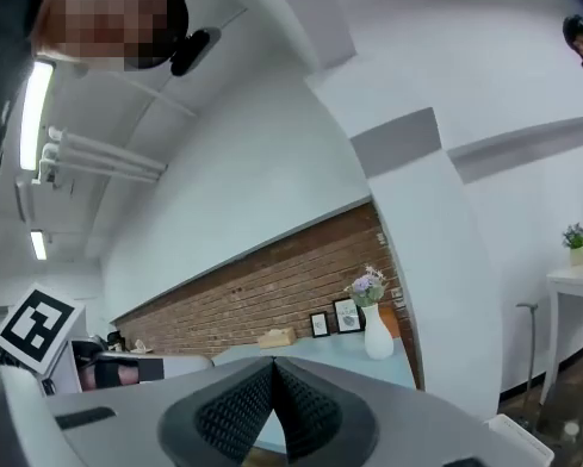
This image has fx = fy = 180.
Question: The spot at (x=122, y=251) and the spot at (x=134, y=294): which is further from the camera?
Answer: the spot at (x=122, y=251)

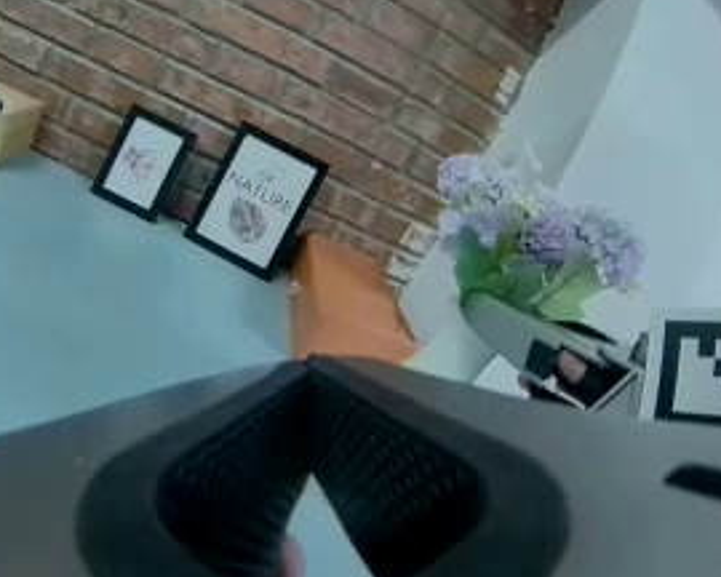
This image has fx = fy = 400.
Question: The spot at (x=94, y=54) and the spot at (x=393, y=217): which is further from the camera?
Answer: the spot at (x=393, y=217)

